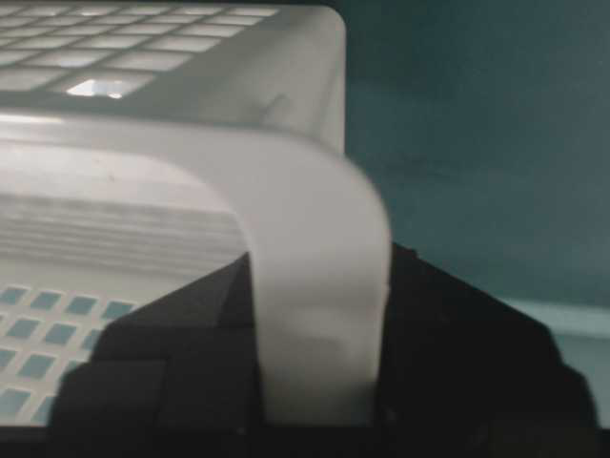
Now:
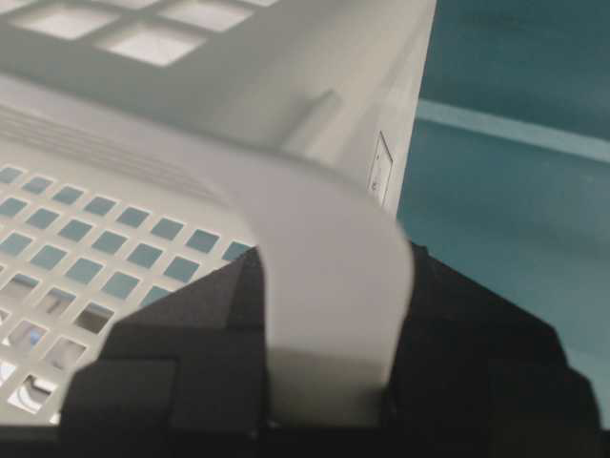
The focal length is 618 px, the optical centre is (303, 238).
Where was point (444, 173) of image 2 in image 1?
hidden
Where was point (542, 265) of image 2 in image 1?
out of view
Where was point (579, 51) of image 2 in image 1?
[501, 192]
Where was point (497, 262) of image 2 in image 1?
out of view
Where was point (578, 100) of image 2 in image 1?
[516, 258]
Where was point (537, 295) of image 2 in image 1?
out of view
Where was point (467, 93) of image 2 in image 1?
hidden
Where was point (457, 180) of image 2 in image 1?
hidden
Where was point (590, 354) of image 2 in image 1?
out of view
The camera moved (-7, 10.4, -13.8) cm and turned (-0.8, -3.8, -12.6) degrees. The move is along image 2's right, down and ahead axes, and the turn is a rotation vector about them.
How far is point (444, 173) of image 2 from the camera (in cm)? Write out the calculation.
Same point in image 1: hidden, so can't triangulate
Depth by eye ≈ 42.2 cm
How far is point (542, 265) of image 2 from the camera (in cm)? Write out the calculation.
Same point in image 1: out of view, so can't triangulate
Depth by eye ≈ 42.5 cm
